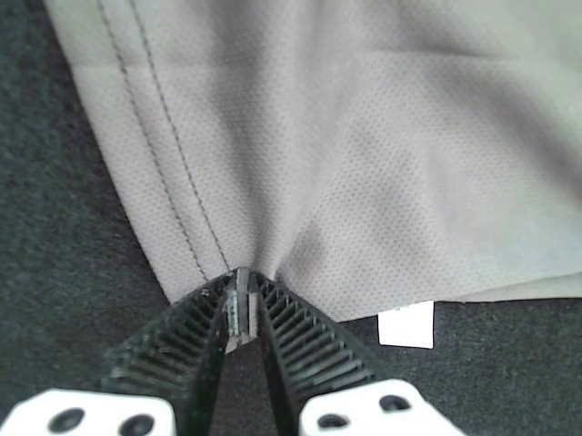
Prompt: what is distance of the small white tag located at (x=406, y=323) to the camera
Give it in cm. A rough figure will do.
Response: 19 cm.

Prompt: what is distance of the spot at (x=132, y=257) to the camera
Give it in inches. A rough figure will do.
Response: 6 in.

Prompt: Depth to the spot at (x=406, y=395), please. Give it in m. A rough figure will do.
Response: 0.08 m.

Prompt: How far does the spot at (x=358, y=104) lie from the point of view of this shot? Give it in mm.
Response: 152 mm.

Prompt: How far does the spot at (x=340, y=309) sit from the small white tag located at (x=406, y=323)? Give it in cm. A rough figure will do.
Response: 5 cm.

